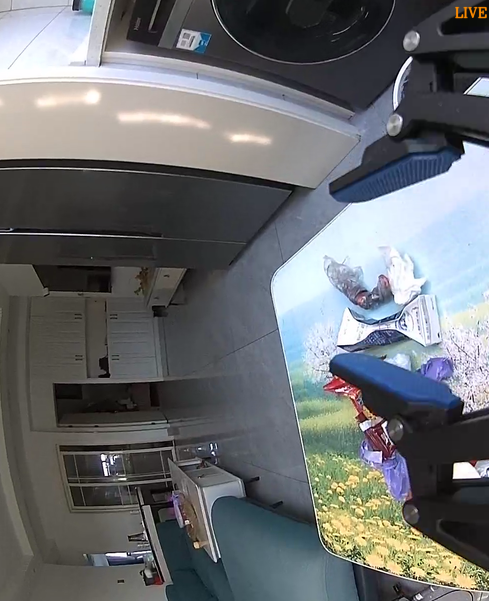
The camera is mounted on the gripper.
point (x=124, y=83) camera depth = 0.6 meters
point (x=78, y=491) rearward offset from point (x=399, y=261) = 3.3 meters
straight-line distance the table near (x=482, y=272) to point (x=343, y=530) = 0.5 meters
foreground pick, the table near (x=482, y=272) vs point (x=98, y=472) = The table near (x=482, y=272)
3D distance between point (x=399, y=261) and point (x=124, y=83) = 0.8 meters
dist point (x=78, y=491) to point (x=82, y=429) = 1.1 meters
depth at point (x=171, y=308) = 4.1 meters
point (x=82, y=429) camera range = 4.1 meters
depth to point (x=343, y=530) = 0.4 meters
